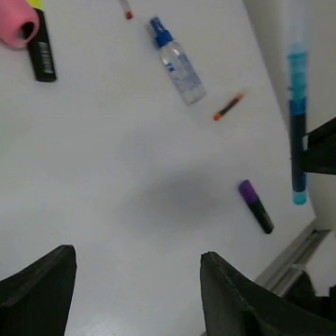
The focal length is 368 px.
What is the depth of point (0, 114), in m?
0.34
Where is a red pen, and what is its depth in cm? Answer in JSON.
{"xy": [230, 105], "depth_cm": 63.3}
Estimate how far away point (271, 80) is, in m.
0.83
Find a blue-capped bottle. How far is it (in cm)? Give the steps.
Location: (177, 59)
Opposite edges: (151, 19), (197, 100)
Apparent size = √((197 - 151)² + (100 - 19)²) = 93 px
Real size ≈ 12.8 cm
Depth = focal length · real size / apparent size = 368 · 12.8 / 93 = 50.6 cm
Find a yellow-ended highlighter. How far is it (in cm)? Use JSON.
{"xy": [40, 48], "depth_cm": 37.3}
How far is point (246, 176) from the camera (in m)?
0.63
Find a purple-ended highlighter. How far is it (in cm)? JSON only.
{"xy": [255, 205], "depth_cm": 61.2}
